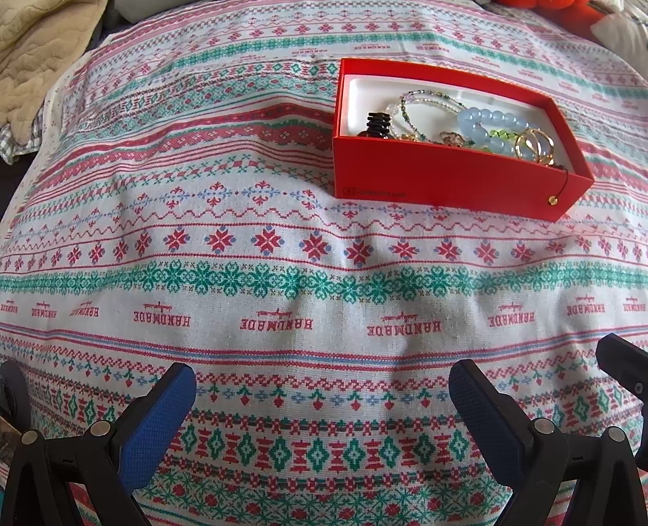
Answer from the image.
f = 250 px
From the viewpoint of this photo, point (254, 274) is 16.4 cm away.
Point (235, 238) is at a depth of 17.1 cm.
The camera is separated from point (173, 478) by 12.5 cm.
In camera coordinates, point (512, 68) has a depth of 25.3 cm.
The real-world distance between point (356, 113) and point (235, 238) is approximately 11.4 cm.
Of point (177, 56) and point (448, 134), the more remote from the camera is point (177, 56).
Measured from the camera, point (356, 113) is 17.7 cm away.
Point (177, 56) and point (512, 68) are 45.2 cm apart.
